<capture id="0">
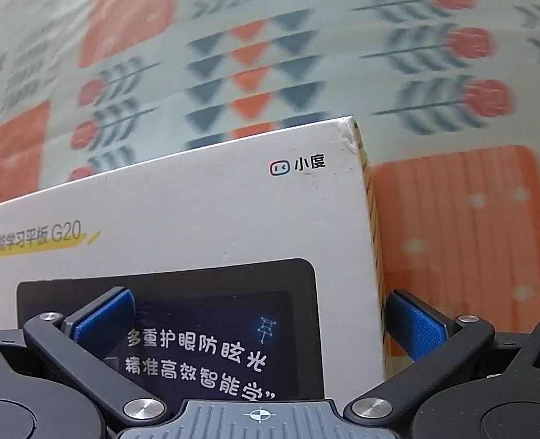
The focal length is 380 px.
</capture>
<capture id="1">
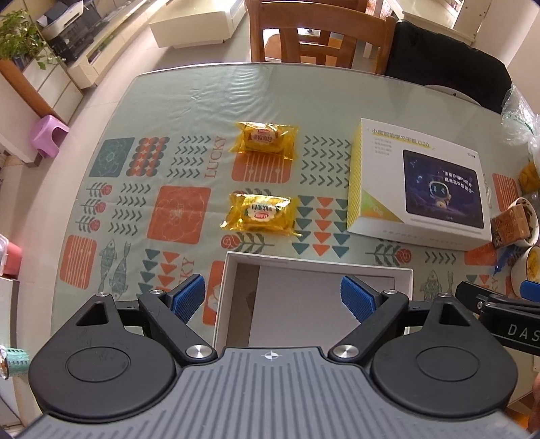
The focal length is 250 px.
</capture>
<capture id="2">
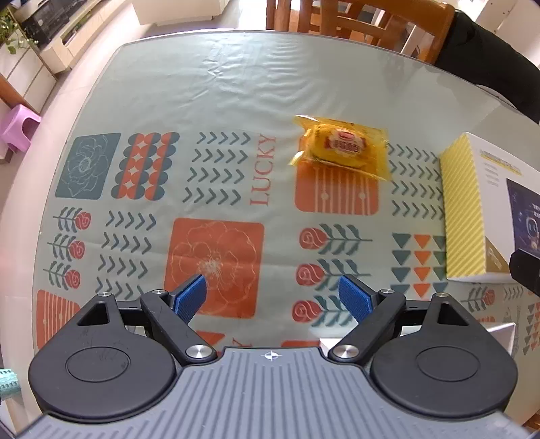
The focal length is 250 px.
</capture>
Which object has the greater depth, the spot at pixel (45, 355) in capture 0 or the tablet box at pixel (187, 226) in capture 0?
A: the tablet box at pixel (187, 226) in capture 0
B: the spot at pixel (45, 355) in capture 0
A

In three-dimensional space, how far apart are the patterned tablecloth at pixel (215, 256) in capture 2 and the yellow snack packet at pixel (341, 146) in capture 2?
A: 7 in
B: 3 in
A

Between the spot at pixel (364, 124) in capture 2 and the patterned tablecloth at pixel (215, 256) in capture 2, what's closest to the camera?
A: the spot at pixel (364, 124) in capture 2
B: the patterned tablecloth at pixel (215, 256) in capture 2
B

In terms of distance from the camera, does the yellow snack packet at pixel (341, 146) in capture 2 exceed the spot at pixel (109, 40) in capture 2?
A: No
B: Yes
A

